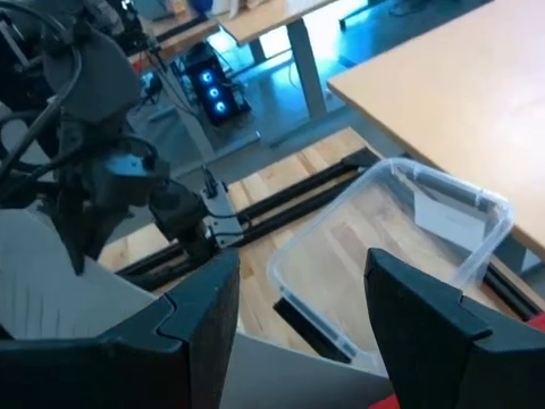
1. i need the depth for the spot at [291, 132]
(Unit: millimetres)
About 2444mm from the camera.
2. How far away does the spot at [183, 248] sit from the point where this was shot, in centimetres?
The camera is 67cm from the spot at [183, 248].
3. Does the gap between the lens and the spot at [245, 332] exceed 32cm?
yes
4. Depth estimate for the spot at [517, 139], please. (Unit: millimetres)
Roughly 620mm from the viewpoint.
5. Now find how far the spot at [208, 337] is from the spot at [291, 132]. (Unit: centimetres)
It comes to 243cm.
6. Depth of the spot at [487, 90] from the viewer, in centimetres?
That's 73cm.
